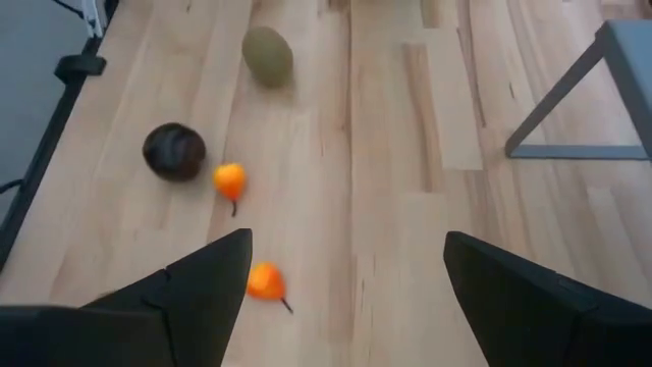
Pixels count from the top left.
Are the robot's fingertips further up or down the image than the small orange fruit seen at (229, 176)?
Down.
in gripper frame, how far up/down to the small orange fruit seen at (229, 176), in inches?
Down: 1.8 in.
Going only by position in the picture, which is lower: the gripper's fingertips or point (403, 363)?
Point (403, 363).
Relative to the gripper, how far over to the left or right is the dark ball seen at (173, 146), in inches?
Left: 6.0 in.
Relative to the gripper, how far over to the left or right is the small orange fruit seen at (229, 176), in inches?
Left: 4.0 in.
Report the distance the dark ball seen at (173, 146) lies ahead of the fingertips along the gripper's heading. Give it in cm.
20.6 cm.
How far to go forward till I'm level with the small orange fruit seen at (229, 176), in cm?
20.2 cm.
